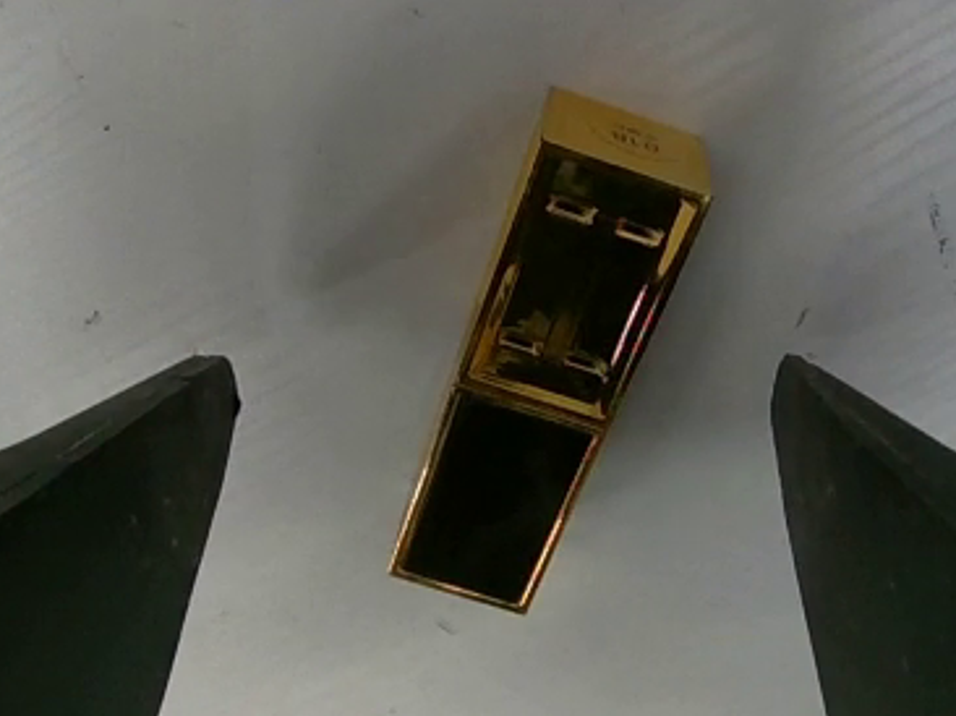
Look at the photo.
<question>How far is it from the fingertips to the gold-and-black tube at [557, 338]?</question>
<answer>1.6 centimetres.</answer>
